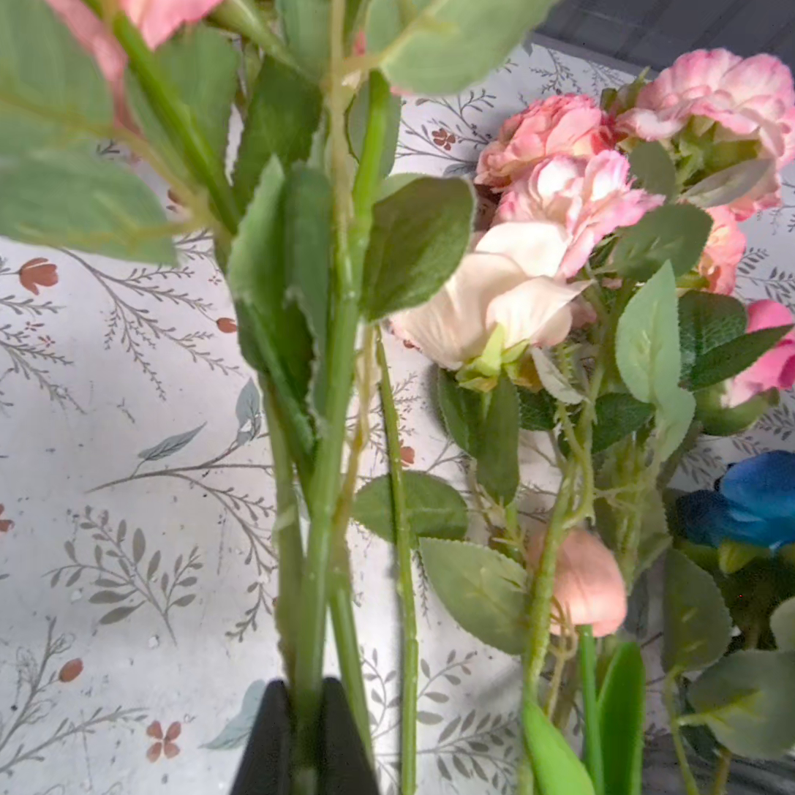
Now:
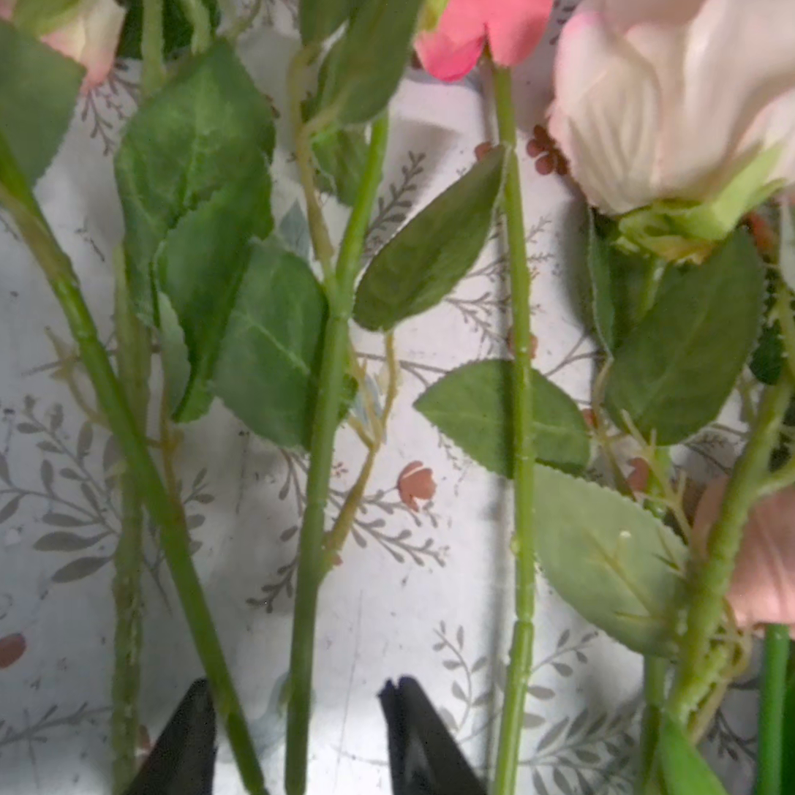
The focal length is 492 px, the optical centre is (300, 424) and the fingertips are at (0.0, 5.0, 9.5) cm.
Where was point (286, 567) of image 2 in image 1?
[251, 610]
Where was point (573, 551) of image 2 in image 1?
[457, 590]
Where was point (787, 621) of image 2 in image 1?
[591, 621]
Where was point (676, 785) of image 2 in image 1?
[535, 746]
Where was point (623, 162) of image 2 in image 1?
[438, 344]
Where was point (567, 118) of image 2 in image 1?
[402, 326]
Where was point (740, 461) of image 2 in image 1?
[552, 510]
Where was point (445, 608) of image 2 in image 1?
[363, 636]
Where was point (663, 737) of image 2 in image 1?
[526, 714]
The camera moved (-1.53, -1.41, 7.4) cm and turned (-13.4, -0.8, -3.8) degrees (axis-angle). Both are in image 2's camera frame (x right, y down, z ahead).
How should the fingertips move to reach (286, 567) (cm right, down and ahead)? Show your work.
In image 1: (251, 610)
Lens distortion: small, but non-square pixels can throw off triangulation
Depth: about 12.4 cm
Right of the camera: about -0.4 cm
Down from the camera: about 3.4 cm
Offset = (right, down, depth) - fingertips = (-0.4, 3.4, 12.4) - (0.0, 5.0, 9.5) = (-0.4, -1.6, 2.9) cm
Would the fingertips close on that exact spot? no
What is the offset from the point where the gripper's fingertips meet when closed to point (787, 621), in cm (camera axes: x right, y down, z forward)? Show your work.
In image 1: (591, 621)
Lens distortion: small
With the camera's turn undone = (591, 621) rotated by (13.4, 0.8, 3.8) degrees = (571, 515)
Disparity in x = 571 - 787 = -216 px
Pixels from centre = 571 - 300 = 271 px
Depth = (focal length * move right - pixels from centre * move ahead) / disparity = (492 * (-1.53) - 271 * 7.4) / (-216) = (-752.76 - 2005.4) / (-216) = -2758.16 / (-216) = 12.8 cm
Right of the camera: about 12.7 cm
Down from the camera: about 4.8 cm
Offset = (right, down, depth) - fingertips = (12.7, 4.8, 12.8) - (0.0, 5.0, 9.5) = (12.7, -0.2, 3.3) cm
Would the fingertips close on that exact spot? no
